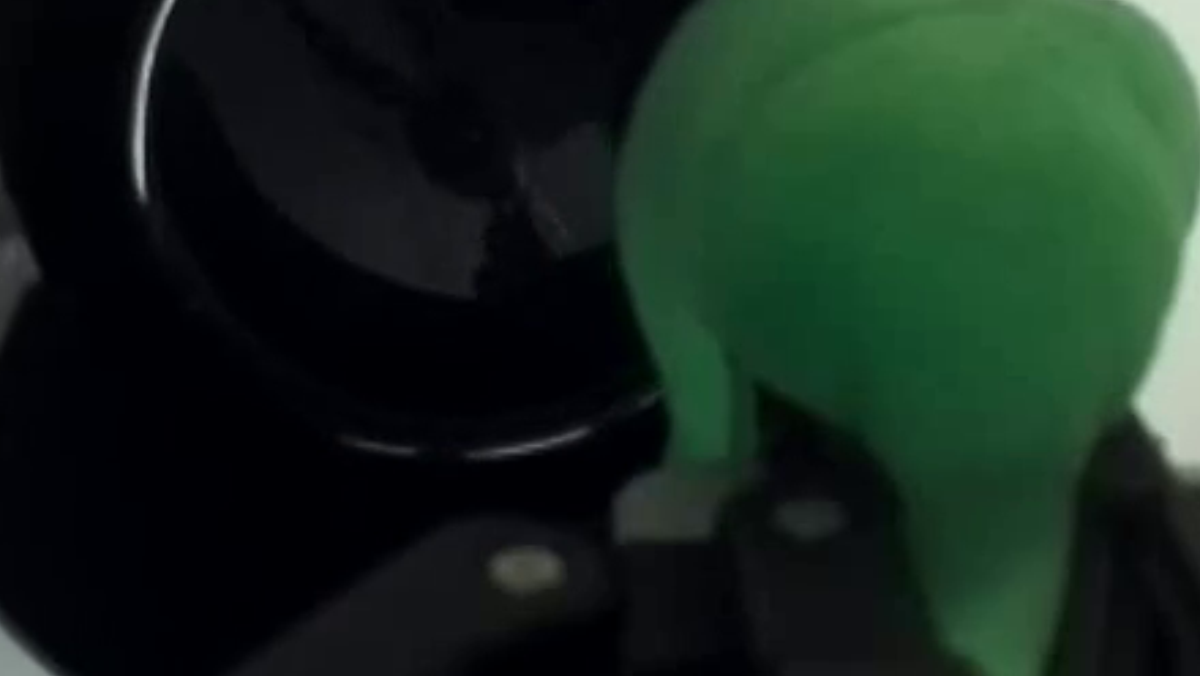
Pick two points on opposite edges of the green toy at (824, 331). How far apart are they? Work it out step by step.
Real span ~ 4.2 cm
Edge pixels: (626, 285), (1131, 403)
Span in the image = sqrt((1131 - 626)**2 + (403 - 285)**2) = 519 px
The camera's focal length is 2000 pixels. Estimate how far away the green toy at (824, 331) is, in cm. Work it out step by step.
Depth = focal length * real span / span in the image = 2000 * 4.2 / 519 = 16.2 cm
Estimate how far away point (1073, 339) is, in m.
0.147
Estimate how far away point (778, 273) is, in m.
0.152
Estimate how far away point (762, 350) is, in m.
0.153
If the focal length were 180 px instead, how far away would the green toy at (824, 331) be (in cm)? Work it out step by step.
Depth = focal length * real span / span in the image = 180 * 4.2 / 519 = 1.5 cm
